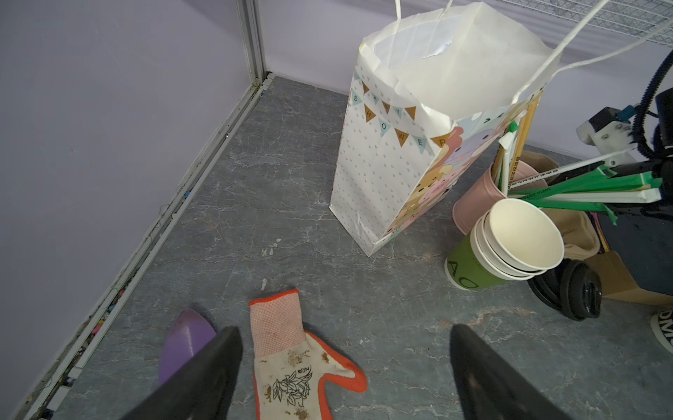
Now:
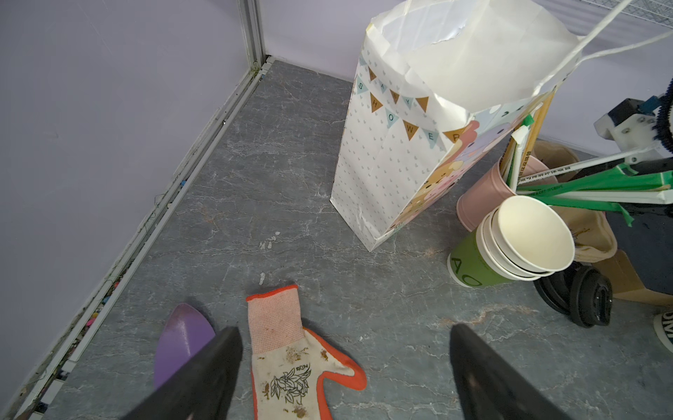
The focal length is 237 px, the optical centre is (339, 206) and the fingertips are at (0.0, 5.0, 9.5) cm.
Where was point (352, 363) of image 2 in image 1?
[352, 365]
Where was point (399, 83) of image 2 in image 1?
[390, 95]
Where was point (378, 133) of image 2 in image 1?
[373, 141]
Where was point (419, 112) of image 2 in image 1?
[409, 121]
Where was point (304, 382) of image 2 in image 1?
[305, 384]
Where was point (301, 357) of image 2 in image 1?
[302, 360]
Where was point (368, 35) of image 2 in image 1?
[361, 52]
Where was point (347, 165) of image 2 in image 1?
[345, 173]
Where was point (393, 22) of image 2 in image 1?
[384, 40]
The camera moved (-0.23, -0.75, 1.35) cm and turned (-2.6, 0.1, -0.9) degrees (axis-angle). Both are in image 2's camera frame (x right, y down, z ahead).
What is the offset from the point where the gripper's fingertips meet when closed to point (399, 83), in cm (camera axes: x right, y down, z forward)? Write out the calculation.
In image 1: (390, 95)
Lens distortion: small
With the camera's turn undone = (390, 95) rotated by (2.6, -0.1, 0.9) degrees = (393, 82)
Parallax in x = 393 − 399 = -6 px, too small to triangulate
Depth ≈ 17.9 cm
Right of the camera ≈ 4.6 cm
Down from the camera ≈ -8.7 cm
Offset = (right, down, depth) − fingertips = (4.6, -8.7, 17.9) − (0.0, 5.0, 9.5) = (4.6, -13.7, 8.4) cm
Between the fingers? no
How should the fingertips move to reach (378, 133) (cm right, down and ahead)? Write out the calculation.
In image 1: (373, 141)
Lens distortion: small
With the camera's turn undone = (373, 141) rotated by (2.6, -0.1, 0.9) degrees = (374, 130)
Parallax in x = 374 − 378 = -4 px, too small to triangulate
Depth ≈ 23.6 cm
Right of the camera ≈ 3.9 cm
Down from the camera ≈ -6.9 cm
Offset = (right, down, depth) − fingertips = (3.9, -6.9, 23.6) − (0.0, 5.0, 9.5) = (3.9, -11.9, 14.1) cm
Between the fingers? no
